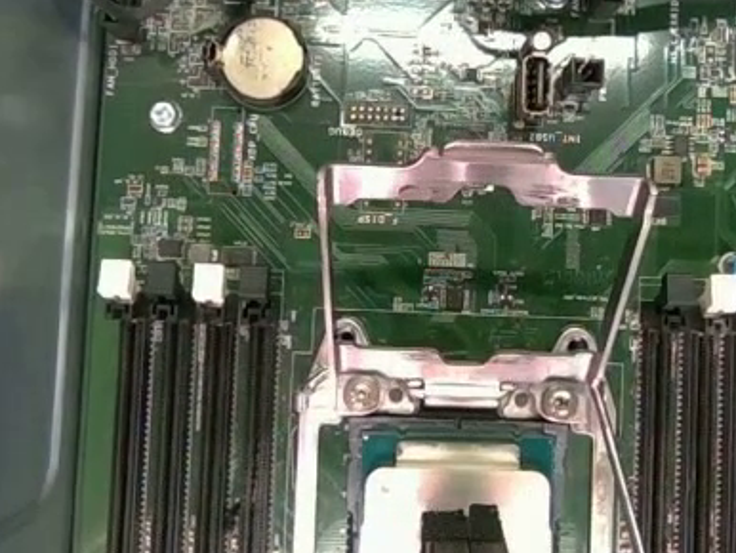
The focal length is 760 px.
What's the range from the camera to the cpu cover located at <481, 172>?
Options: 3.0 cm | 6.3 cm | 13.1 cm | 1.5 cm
13.1 cm
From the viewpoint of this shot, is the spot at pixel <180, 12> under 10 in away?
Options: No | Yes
Yes
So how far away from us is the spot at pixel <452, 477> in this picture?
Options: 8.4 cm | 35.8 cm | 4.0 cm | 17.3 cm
17.3 cm
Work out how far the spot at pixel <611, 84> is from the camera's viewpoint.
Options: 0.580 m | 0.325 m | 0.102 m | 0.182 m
0.182 m
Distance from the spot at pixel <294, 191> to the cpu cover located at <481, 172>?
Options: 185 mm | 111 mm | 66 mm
66 mm
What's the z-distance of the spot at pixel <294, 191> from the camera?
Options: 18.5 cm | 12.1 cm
18.5 cm
